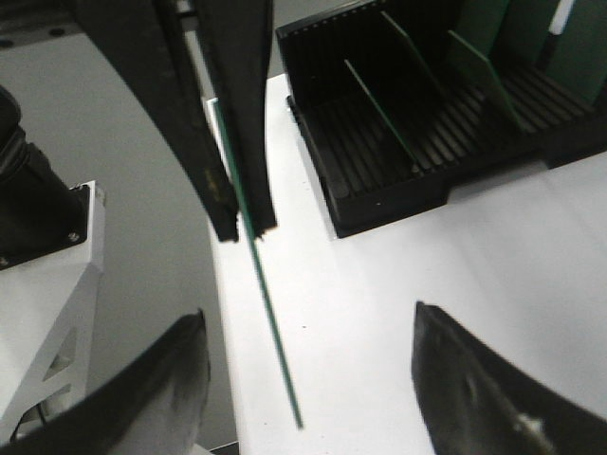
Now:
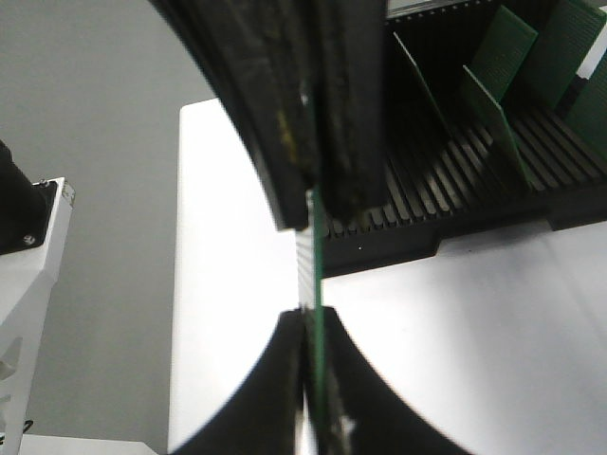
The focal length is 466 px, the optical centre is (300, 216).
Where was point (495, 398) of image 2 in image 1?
[515, 313]
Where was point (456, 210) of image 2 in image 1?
[460, 159]
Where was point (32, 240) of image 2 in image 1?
[76, 237]
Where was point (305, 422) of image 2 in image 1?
moved
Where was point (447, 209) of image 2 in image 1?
[451, 159]
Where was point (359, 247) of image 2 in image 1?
[378, 203]
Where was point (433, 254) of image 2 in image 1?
[445, 202]
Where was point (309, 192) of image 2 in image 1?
moved
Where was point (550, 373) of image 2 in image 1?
[560, 287]
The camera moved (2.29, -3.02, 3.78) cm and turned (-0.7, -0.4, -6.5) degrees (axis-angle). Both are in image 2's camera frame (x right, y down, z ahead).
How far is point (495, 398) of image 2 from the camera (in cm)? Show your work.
In image 1: (515, 313)
Lens distortion: small
Without the rotation = (515, 313) rotated by (0.7, 0.4, 6.5) degrees = (506, 331)
Disparity in y = 331 − 398 = -67 px
Pixels from centre = 331 − 216 = 115 px
Depth = (focal length × move down − pixels from centre × move ahead) ÷ disparity = (466 × (-3.02) − 115 × 3.78) ÷ (-67) = (-1407.32 − 434.7) ÷ (-67) = -1842.02 ÷ (-67) = 27.5 cm
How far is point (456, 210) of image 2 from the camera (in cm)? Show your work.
In image 1: (460, 159)
Lens distortion: small
Without the rotation = (460, 159) rotated by (0.7, 0.4, 6.5) degrees = (470, 172)
Disparity in y = 172 − 210 = -38 px
Pixels from centre = 172 − 216 = -44 px
Depth = (focal length × move down − pixels from centre × move ahead) ÷ disparity = (466 × (-3.02) − (-44) × 3.78) ÷ (-38) = (-1407.32 − (-166.32)) ÷ (-38) = -1241 ÷ (-38) = 32.7 cm
